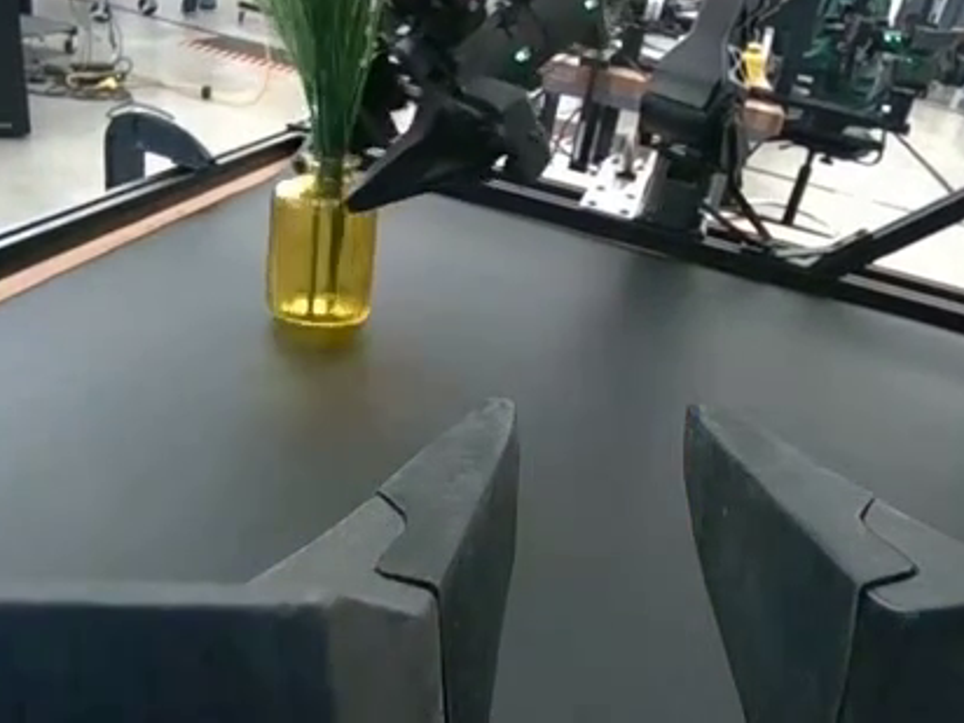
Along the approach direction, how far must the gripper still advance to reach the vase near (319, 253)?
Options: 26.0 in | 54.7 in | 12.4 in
12.4 in
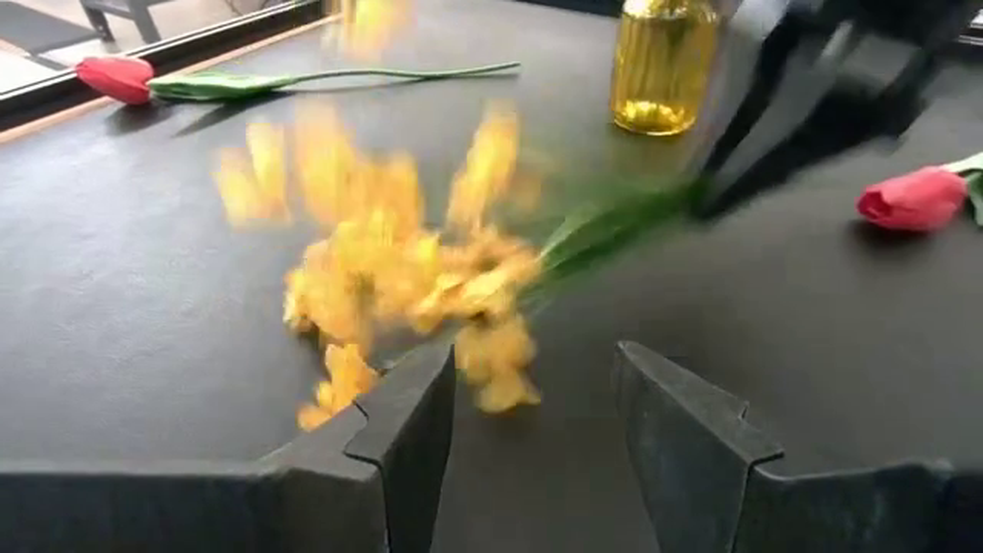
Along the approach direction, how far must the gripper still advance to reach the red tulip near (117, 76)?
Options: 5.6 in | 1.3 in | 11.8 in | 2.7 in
11.8 in
